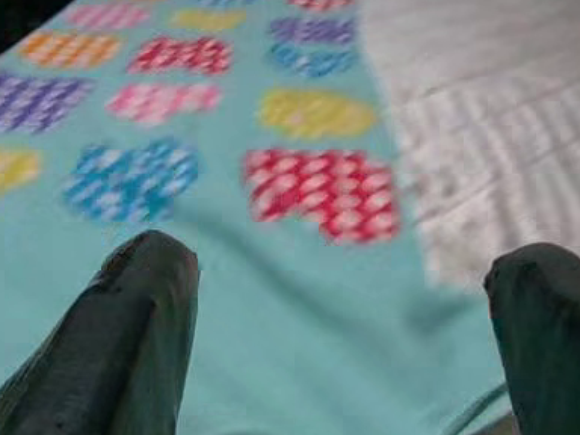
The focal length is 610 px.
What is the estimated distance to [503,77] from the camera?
2.681 feet

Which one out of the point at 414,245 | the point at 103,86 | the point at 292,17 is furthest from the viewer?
the point at 292,17

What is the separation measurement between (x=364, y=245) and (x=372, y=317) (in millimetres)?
100

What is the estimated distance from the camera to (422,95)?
2.465 ft

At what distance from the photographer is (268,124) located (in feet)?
2.12

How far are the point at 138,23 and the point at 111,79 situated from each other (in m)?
0.24

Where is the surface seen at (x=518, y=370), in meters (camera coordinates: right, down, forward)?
(0.035, 0.023, 0.090)

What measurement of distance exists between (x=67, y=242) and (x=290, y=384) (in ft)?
0.71

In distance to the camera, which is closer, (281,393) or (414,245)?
(281,393)

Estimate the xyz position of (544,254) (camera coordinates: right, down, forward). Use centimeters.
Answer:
(3.8, 0.6, 9.0)

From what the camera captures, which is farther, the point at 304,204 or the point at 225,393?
the point at 304,204

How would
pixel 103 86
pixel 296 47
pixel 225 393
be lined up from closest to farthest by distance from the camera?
1. pixel 225 393
2. pixel 103 86
3. pixel 296 47

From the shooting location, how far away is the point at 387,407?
1.067 feet

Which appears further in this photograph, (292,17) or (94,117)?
(292,17)

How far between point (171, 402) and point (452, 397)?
0.27 meters

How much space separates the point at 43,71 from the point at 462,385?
0.65m

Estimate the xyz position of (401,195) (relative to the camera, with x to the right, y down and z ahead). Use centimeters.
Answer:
(10.0, -2.0, 54.0)

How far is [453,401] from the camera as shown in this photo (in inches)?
12.45

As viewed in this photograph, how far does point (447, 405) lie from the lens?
31.6 cm

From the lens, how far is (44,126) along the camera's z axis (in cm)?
62.9

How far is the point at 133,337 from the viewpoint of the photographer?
0.07 meters

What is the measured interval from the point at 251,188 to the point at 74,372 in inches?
18.28

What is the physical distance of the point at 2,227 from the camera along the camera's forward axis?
0.47 metres
